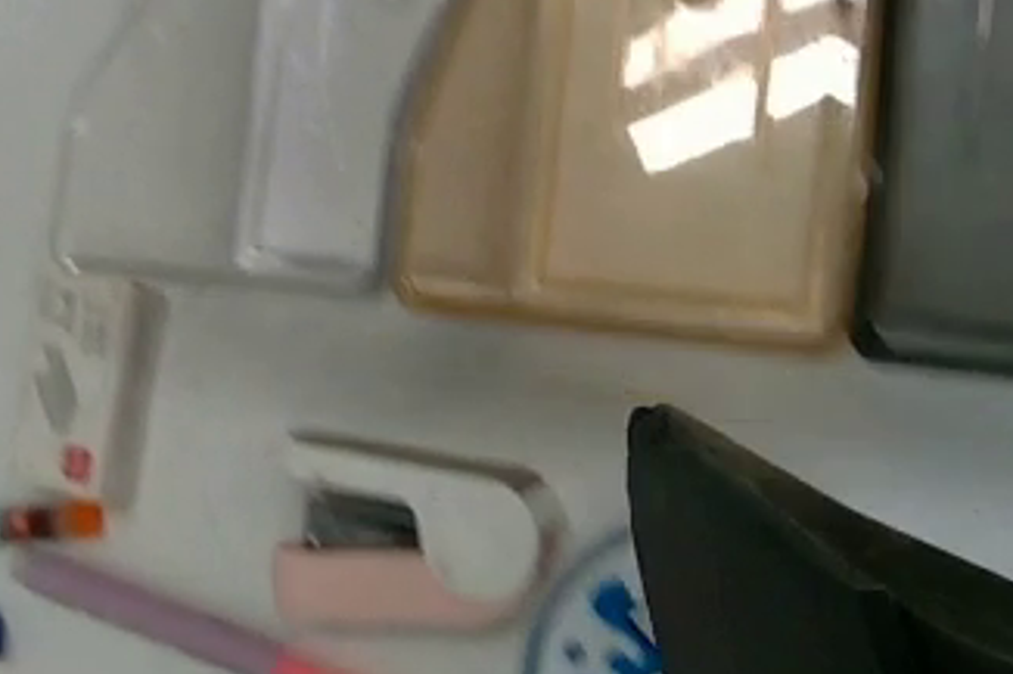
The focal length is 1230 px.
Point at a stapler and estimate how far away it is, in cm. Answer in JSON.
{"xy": [405, 535], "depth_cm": 26.7}
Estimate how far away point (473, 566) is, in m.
0.257
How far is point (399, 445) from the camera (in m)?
0.291
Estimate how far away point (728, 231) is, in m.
0.266
